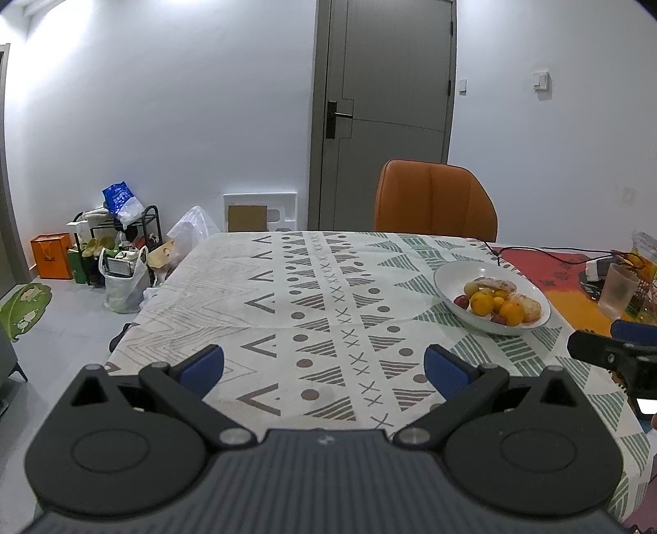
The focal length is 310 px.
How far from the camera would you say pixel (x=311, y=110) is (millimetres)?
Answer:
Pixel (x=311, y=110) sits about 1628 mm away.
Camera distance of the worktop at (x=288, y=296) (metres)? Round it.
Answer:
Roughly 0.45 m from the viewpoint.
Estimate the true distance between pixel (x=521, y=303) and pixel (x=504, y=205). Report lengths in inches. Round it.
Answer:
It's about 44 in.
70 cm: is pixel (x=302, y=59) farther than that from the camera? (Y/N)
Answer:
Y.
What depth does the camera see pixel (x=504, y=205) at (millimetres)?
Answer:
Estimated at 1301 mm.
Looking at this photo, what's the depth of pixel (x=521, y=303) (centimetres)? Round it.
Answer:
Roughly 41 cm.
